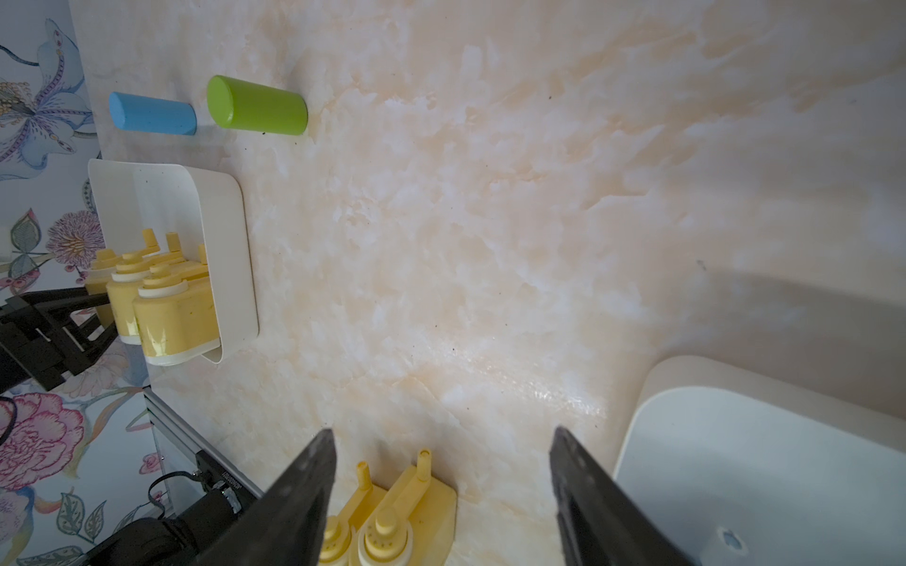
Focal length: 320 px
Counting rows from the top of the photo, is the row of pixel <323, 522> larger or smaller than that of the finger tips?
larger
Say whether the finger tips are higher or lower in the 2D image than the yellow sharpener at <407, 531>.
higher
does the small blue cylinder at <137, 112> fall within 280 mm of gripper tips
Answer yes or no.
no
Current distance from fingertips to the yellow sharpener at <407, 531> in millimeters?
157 mm
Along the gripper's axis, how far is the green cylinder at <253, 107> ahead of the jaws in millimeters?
171 mm
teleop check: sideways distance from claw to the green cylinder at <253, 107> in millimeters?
left by 128 mm
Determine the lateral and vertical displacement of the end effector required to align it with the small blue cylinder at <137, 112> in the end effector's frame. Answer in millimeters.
left by 278 mm, then up by 80 mm
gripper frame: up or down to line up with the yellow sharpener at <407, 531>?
down
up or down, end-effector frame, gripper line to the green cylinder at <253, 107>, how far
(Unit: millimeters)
up by 85 mm
